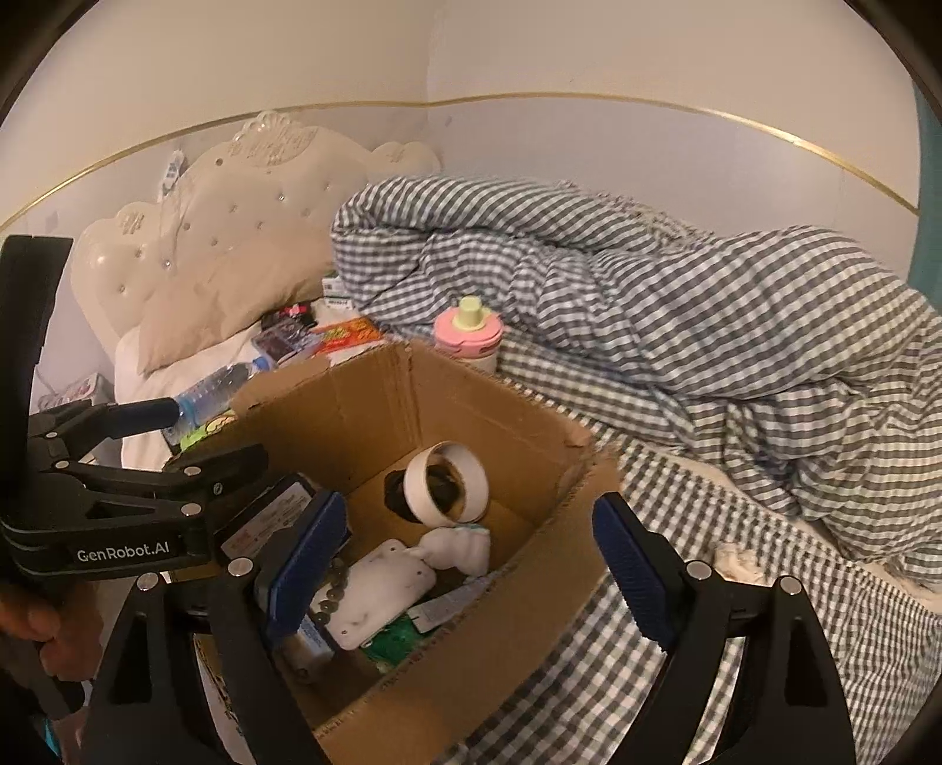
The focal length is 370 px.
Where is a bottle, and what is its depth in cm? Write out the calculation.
Pixel: (469, 333)
Edges: (439, 314), (500, 343)
Span in pixels = √((500 - 439)² + (343 - 314)²) = 68 px
True span ≈ 8.5 cm
Depth = focal length · true span / span in pixels = 370 · 8.5 / 68 = 46.2 cm
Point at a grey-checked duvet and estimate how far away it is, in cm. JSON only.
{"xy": [773, 357], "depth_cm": 29.5}
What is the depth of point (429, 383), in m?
0.365
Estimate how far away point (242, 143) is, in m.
0.830
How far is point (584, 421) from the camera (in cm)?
47.5
